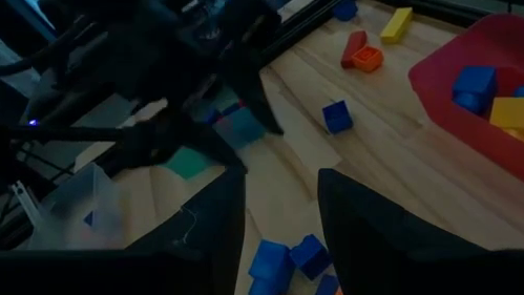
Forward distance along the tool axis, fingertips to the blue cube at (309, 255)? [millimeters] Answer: 162 mm
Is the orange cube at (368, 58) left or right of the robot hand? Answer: Right
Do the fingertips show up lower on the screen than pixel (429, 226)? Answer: No
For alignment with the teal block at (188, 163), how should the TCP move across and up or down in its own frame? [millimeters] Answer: 111 mm to the left / 191 mm down
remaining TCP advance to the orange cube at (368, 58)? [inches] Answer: 16.0 in
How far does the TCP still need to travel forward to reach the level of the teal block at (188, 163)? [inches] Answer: 14.8 in
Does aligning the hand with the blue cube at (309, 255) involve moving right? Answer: Yes
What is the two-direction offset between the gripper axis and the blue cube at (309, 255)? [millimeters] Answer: 43 mm to the right / 178 mm down
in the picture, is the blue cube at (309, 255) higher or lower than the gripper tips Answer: Lower
